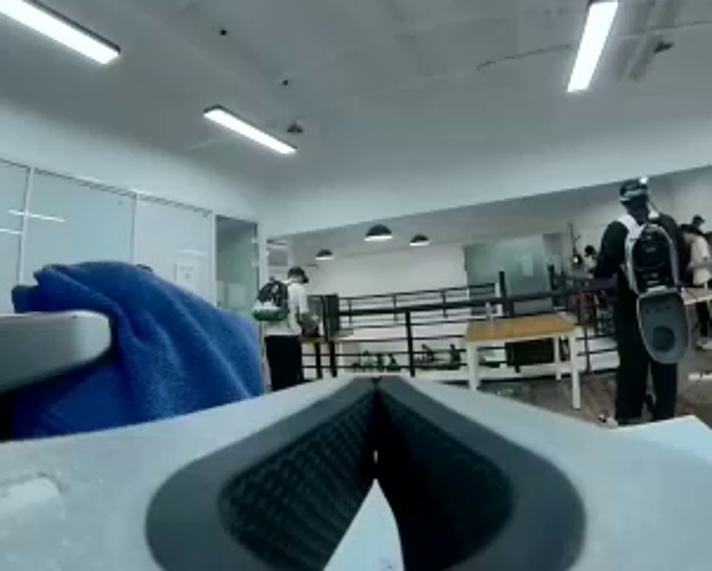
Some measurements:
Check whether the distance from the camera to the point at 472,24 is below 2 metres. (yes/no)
No.
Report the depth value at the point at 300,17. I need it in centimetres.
256.9 centimetres.
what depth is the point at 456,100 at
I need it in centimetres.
395.9 centimetres.
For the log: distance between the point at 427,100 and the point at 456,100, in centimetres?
37.2 centimetres.
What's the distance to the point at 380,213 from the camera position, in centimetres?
447.8 centimetres.
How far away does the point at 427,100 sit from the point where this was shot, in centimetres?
398.2 centimetres.
